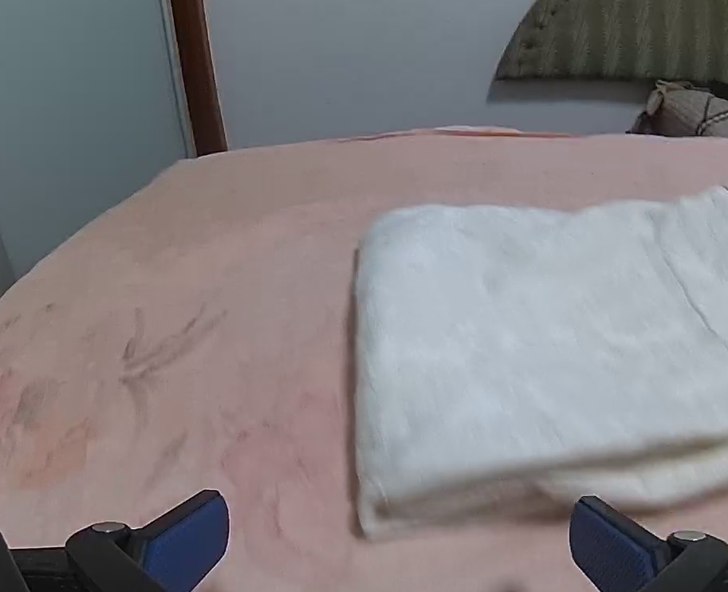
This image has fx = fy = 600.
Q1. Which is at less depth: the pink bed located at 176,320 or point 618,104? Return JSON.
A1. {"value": "pink bed located at 176,320"}

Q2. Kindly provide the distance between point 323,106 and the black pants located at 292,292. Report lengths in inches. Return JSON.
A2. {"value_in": null}

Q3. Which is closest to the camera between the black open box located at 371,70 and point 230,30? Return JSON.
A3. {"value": null}

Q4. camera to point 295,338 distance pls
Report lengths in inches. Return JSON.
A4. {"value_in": 12.7}

